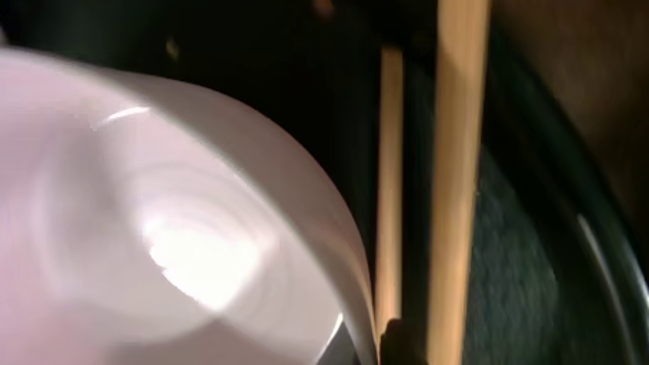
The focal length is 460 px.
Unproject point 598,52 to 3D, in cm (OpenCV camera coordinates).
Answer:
(5.9, -2.8, 9.4)

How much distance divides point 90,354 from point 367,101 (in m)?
0.108

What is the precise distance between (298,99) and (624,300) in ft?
0.293

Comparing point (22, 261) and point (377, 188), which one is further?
point (22, 261)

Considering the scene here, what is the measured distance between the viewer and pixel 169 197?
13.2 centimetres

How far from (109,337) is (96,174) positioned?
0.049m

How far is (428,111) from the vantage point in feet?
0.343

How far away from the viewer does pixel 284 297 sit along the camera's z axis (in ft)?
0.432

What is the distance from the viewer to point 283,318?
0.134m

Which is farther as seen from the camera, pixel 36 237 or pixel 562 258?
pixel 36 237

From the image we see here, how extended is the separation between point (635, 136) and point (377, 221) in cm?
6.3

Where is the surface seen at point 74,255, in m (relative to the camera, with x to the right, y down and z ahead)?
(-0.071, 0.021, 0.140)

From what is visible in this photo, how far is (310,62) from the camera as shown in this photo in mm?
108

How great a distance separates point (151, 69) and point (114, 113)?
0.051ft

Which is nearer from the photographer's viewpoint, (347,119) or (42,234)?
(347,119)

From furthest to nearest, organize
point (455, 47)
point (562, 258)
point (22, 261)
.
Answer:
point (22, 261)
point (562, 258)
point (455, 47)

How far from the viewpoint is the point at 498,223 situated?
0.109m

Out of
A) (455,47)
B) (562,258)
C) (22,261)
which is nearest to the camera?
(455,47)

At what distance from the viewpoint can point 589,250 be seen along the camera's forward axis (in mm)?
100

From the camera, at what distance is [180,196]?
0.131 m

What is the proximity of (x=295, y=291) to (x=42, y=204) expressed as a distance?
0.074 meters

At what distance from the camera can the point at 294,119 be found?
11.4cm

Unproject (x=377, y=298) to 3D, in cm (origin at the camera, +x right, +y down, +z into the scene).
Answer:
(1.4, 3.1, 12.2)
